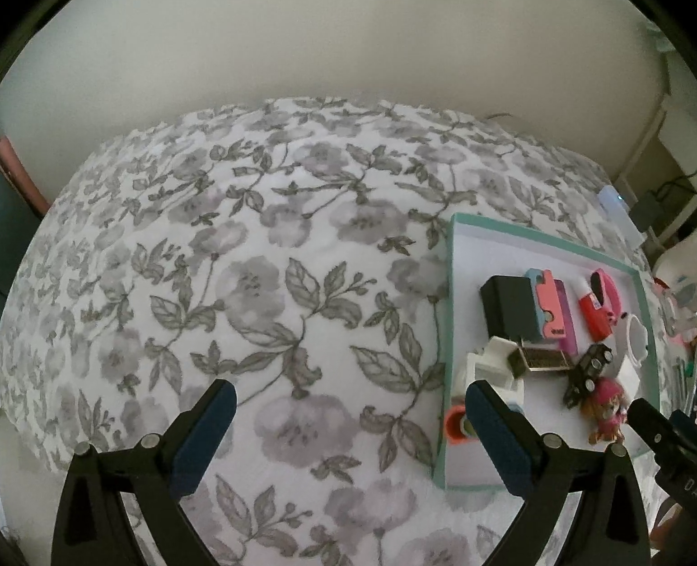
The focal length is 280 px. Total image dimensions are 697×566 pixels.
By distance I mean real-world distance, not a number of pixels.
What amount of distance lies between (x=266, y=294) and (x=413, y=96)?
43.5cm

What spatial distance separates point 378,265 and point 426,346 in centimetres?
8.2

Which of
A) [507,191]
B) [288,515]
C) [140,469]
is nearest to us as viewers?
[140,469]

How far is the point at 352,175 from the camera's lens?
302 mm

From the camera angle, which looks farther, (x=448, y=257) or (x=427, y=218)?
(x=427, y=218)

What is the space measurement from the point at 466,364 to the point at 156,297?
0.289 meters

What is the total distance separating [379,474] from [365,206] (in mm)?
242

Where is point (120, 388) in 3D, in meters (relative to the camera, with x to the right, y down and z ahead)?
(-0.223, 0.097, 0.188)

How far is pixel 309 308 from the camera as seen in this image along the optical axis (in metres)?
0.226

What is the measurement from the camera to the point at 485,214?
0.273 m

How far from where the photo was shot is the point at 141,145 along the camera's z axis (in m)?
0.401

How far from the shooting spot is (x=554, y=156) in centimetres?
35.4

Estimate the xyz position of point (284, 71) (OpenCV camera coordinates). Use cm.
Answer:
(-11.5, -39.3, 39.3)

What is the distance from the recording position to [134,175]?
0.347 m

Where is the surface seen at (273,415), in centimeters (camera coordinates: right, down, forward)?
(-5.7, 9.8, 18.5)

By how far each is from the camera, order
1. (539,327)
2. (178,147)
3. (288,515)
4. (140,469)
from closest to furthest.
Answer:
(140,469) → (288,515) → (539,327) → (178,147)

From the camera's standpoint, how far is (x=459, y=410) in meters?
0.132

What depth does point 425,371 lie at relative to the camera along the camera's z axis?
0.200m

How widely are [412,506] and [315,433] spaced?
94 millimetres

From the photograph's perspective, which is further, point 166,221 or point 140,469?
point 166,221

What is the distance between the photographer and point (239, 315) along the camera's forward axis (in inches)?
8.83

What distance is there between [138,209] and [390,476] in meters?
0.432

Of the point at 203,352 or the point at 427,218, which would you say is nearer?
the point at 203,352
